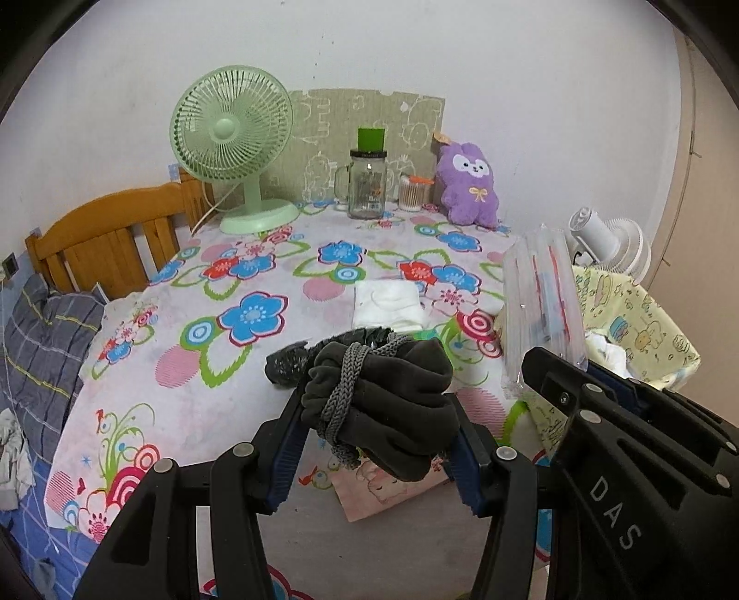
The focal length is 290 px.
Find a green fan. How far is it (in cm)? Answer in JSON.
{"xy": [233, 139], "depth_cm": 33.6}
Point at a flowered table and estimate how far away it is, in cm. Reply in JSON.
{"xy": [194, 333], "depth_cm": 27.9}
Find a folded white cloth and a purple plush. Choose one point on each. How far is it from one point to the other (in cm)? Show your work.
Folded white cloth: at (390, 305), depth ≈ 28.9 cm
Purple plush: at (469, 185), depth ≈ 52.7 cm
Difference in the image plane ≈ 33.0 cm
Depth difference = 52.7 - 28.9 = 23.8 cm
Straight-line distance = √(difference in the image plane² + depth difference²) = √(33.0² + 23.8²) = 40.7 cm
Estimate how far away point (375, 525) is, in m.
0.152
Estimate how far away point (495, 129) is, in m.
0.545
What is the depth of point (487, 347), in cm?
28.4
